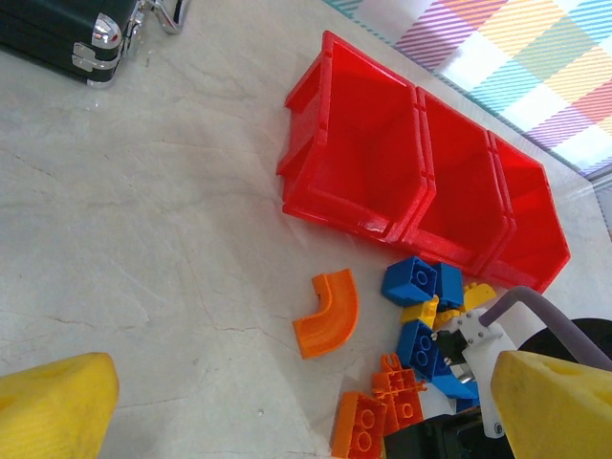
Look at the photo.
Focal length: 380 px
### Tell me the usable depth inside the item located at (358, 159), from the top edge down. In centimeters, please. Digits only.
7.7

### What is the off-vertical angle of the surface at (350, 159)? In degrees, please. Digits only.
88

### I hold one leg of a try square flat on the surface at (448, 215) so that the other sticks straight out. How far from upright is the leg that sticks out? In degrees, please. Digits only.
81

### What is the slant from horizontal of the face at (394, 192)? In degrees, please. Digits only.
89

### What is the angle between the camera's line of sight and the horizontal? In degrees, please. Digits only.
50

